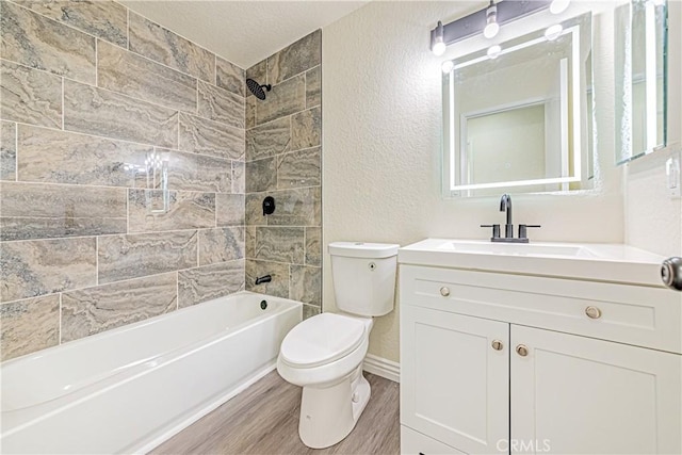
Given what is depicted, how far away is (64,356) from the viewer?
4.85 feet

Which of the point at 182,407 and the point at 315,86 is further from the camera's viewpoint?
the point at 315,86

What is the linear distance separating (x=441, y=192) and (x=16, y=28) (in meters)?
2.35

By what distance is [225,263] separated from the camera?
2.36 m

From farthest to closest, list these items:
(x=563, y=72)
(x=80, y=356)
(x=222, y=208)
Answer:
1. (x=222, y=208)
2. (x=80, y=356)
3. (x=563, y=72)

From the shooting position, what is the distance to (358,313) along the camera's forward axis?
1585mm

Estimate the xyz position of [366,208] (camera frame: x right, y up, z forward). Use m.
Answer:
(0.17, 0.13, 1.83)

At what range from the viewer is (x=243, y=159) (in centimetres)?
250

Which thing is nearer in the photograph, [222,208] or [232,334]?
[232,334]

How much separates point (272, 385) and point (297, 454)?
57 cm

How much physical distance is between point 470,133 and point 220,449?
1990 millimetres

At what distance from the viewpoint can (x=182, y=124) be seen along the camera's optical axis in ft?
6.74

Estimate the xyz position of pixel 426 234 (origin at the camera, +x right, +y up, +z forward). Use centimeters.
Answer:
(50, -4, 160)

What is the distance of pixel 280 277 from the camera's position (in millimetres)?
2271

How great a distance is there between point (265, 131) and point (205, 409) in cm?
200

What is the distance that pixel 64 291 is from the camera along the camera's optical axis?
1.53 meters

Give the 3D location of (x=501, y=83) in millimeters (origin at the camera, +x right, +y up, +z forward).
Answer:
(832, 747, 1422)

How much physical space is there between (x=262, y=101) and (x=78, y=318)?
198 cm

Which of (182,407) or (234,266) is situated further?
(234,266)

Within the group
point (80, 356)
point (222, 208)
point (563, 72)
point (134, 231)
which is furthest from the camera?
point (222, 208)

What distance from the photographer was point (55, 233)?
150cm

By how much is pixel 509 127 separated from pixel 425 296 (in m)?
1.01
